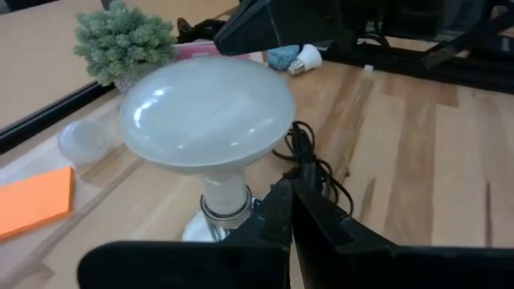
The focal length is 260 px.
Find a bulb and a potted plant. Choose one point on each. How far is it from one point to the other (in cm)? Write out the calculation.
Bulb: at (307, 61), depth ≈ 47.6 cm
Potted plant: at (127, 40), depth ≈ 36.8 cm
Offset across the image ≈ 27.8 cm
Depth offset = 47.6 - 36.8 = 10.8 cm
Straight-line distance = √(offset across the image² + depth offset²) = √(27.8² + 10.8²) = 29.8 cm
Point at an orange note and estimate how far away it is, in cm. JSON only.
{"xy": [36, 197], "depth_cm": 29.3}
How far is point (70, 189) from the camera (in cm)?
30.4
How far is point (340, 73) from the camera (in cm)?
49.1
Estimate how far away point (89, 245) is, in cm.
25.8
